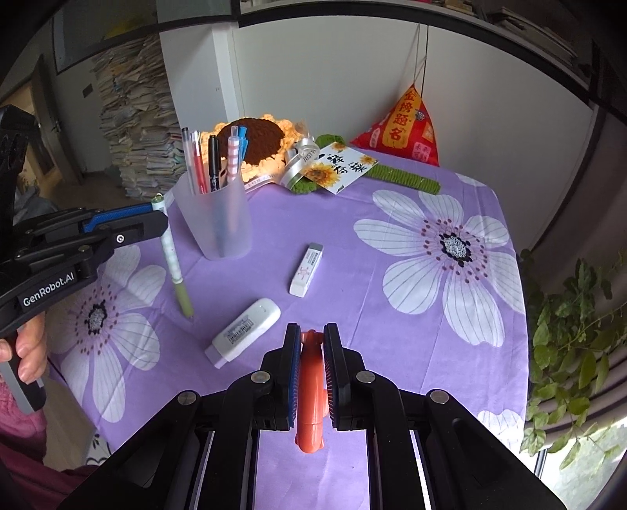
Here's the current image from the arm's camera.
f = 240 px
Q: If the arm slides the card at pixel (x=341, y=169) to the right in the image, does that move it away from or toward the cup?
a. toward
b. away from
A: b
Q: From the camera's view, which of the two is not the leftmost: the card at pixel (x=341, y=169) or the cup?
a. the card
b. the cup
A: a
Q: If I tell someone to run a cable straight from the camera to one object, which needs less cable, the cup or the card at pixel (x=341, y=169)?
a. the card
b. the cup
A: b
